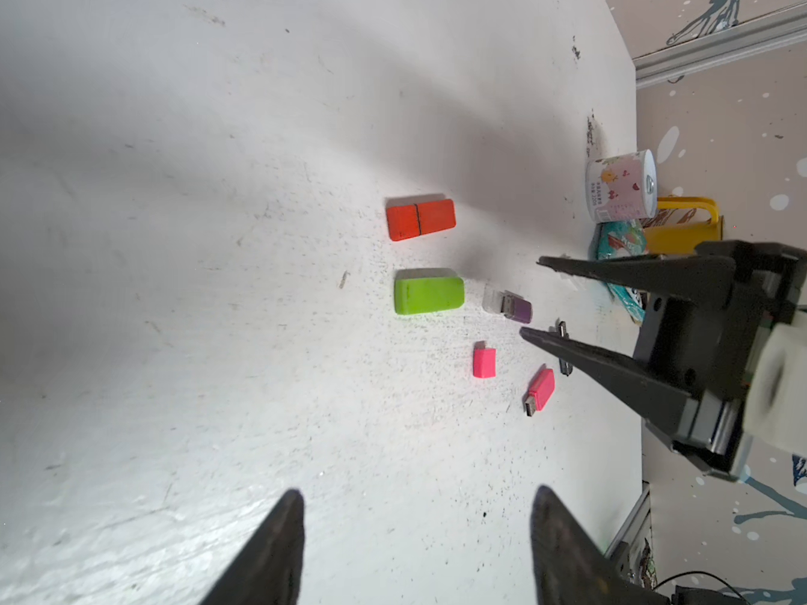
### How far does the hand need to go straight ahead to be even with the purple USB drive at 521,311, in cm? Number only.
21.3

### What distance separates the small pink plastic cap at 483,362 from the camera, in cm? Number only.
27.2

### Can you confirm the purple USB drive at 521,311 lies to the right of the end effector?
Yes

### how far left or right do the fingers have to go to be in line with the small pink plastic cap at 483,362
Measure in cm.
right: 4.5

